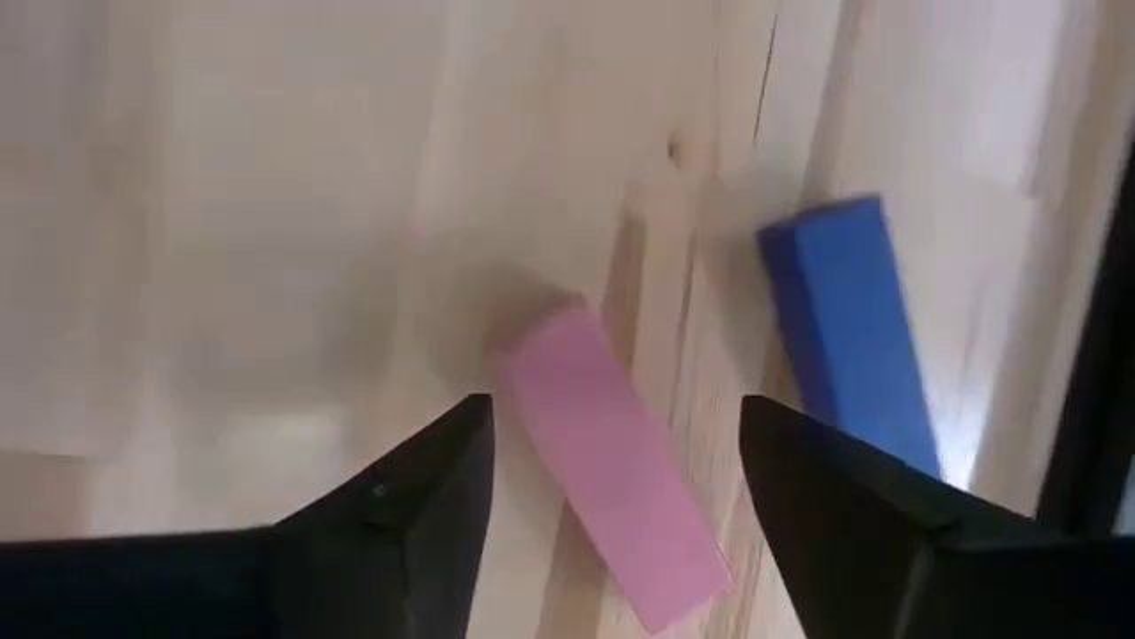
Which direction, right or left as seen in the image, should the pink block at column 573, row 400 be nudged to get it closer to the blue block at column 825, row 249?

right

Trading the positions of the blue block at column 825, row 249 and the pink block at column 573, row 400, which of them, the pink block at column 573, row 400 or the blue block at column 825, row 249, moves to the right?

the pink block

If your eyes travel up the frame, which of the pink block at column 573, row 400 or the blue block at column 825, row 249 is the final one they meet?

the blue block

